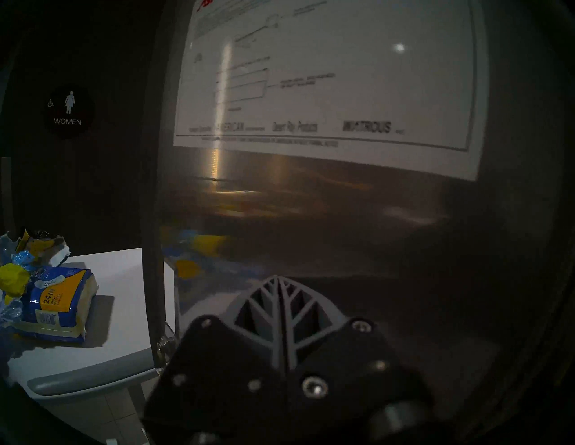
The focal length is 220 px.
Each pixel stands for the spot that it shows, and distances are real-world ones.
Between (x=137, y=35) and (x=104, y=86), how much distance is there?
1.239 ft

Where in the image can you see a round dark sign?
[68,110]

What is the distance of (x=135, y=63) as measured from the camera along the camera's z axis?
1.091 metres

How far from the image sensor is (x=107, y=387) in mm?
242

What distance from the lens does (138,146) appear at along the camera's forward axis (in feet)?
4.196

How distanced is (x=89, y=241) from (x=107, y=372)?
133.9 cm

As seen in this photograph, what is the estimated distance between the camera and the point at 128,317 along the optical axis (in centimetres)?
38.3

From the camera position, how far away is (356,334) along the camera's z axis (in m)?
0.070

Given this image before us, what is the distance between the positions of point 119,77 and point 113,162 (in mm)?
505

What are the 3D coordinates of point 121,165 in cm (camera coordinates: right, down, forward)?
(-100.0, -33.8, 123.0)

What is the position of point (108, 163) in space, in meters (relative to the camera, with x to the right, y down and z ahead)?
(-1.042, -0.342, 1.160)

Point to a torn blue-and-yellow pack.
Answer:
[58, 301]

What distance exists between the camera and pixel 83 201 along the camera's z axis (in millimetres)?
1108

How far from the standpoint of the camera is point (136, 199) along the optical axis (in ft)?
4.467

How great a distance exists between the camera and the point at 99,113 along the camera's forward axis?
40.79 inches

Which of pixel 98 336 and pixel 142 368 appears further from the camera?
pixel 98 336

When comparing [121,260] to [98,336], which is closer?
[98,336]

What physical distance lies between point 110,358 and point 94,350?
0.115ft

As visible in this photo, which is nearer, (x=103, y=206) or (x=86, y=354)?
(x=86, y=354)
